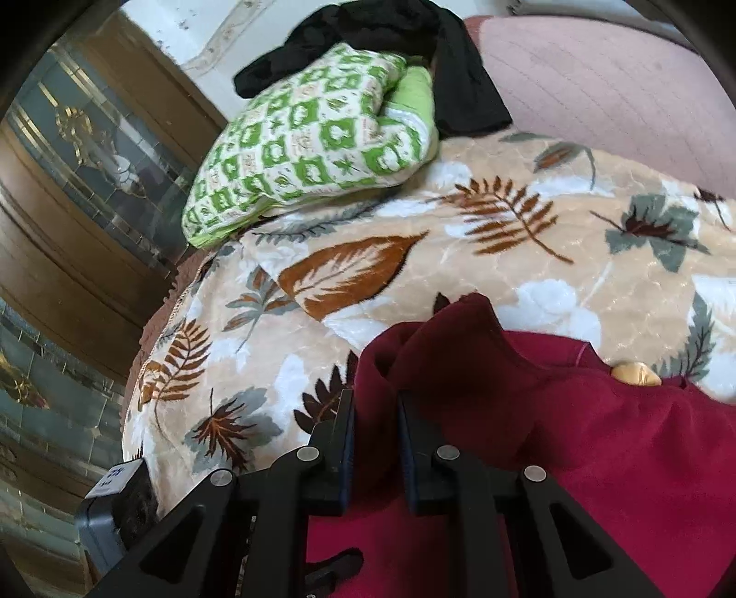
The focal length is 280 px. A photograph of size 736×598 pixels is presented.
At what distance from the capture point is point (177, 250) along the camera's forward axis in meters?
0.828

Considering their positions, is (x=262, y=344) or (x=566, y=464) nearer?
(x=566, y=464)

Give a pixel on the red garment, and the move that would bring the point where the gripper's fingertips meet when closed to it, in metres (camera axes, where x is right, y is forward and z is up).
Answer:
(552, 442), offset (0.089, -0.019, -0.021)

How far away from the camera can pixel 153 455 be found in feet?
0.861

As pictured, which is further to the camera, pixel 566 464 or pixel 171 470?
pixel 171 470

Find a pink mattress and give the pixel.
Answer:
(598,74)

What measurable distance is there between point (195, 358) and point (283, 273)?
193 millimetres

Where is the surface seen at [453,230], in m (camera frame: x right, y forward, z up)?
(0.081, 0.255, 0.091)

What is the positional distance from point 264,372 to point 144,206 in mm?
875

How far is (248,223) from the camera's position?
1.527 ft

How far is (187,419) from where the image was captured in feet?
1.004

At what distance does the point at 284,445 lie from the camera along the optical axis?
0.224 m

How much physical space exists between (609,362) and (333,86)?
374 millimetres

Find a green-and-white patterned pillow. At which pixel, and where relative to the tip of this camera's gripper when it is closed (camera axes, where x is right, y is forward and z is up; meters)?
[313,143], offset (-0.063, 0.136, 0.240)

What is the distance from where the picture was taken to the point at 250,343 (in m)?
0.323

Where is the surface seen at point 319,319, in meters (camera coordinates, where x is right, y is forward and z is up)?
(-0.046, 0.263, 0.006)

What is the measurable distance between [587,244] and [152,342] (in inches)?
28.66

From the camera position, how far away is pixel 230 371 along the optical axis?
0.315 metres

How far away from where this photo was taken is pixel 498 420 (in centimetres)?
12.8
